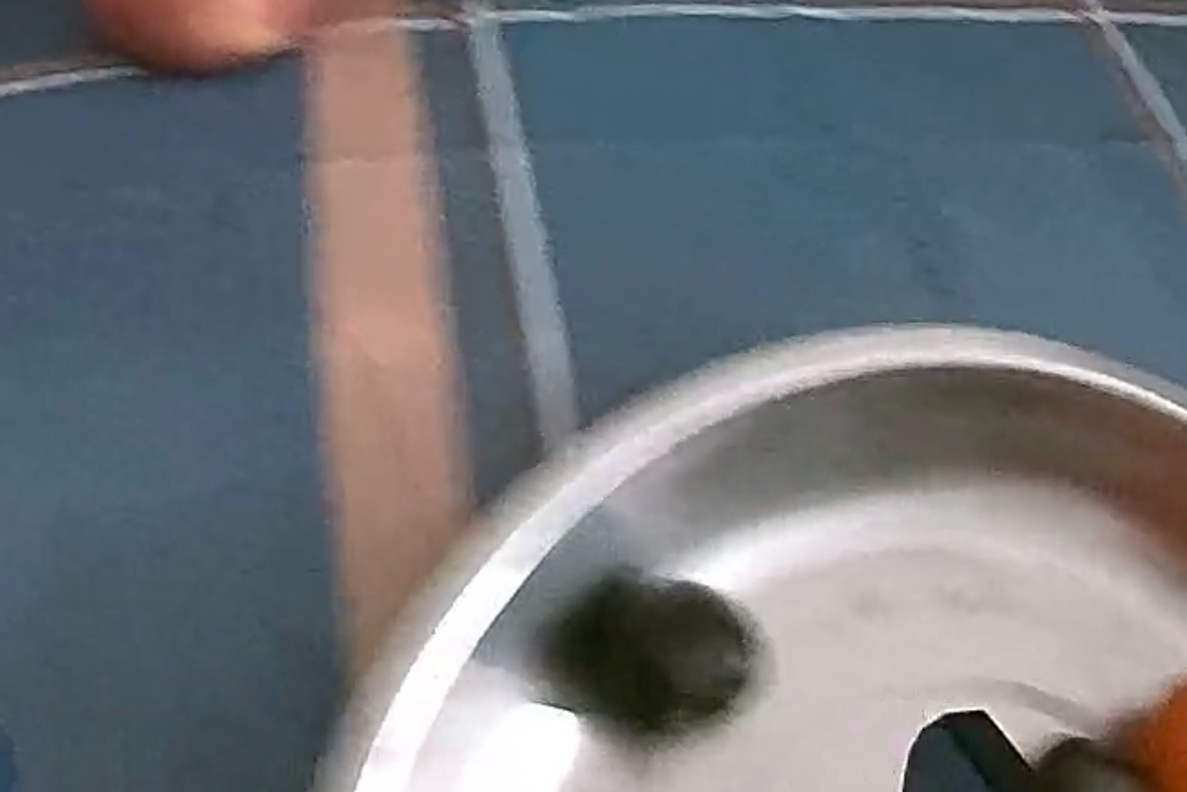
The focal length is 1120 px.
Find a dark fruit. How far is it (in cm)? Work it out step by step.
Pixel: (655, 656)
Endpoints: (572, 612), (740, 696)
Apparent size = sqrt((740 - 572)^2 + (696 - 612)^2) = 188 px
Actual size: about 3.3 cm
Distance from the camera = focal length * actual size / apparent size = 1120 * 3.3 / 188 = 19.7 cm
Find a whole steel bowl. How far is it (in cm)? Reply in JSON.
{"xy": [946, 519], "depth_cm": 21.0}
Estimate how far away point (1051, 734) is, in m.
0.19
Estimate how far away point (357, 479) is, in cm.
21.9
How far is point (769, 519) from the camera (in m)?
0.21
